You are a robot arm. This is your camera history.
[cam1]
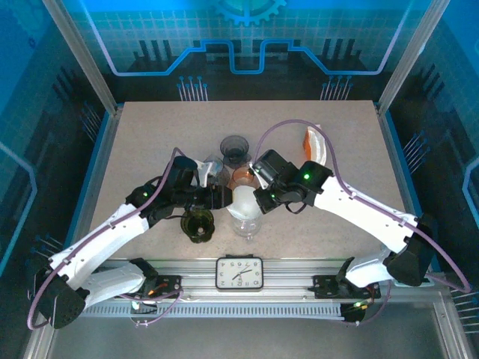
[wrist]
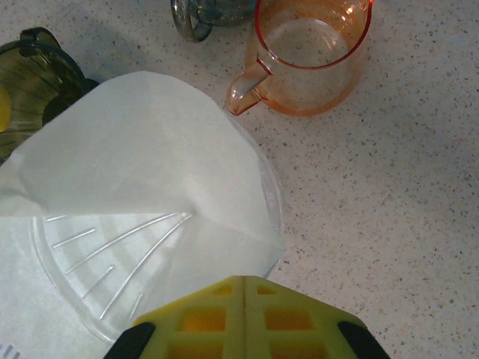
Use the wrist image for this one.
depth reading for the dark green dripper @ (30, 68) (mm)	237
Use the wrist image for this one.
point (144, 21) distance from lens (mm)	293
